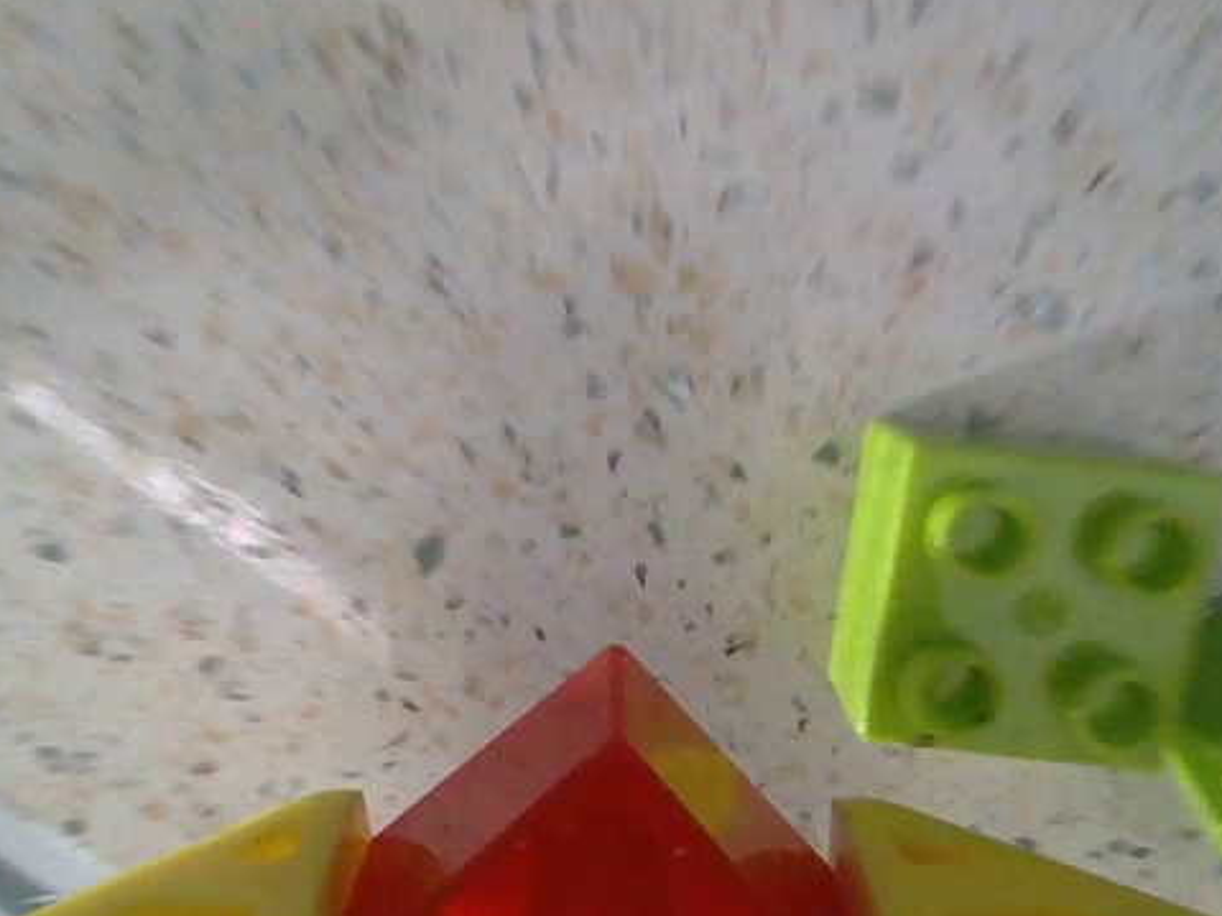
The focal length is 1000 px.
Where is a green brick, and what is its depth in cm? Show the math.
Pixel: (1026, 585)
Edge pixels: (1002, 752), (1046, 449)
Apparent size = sqrt((1046 - 1002)^2 + (752 - 449)^2) = 306 px
Actual size: about 3.1 cm
Depth = focal length * actual size / apparent size = 1000 * 3.1 / 306 = 10.1 cm
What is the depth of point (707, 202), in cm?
11.2
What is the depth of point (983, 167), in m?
0.109
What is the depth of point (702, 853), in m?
0.074
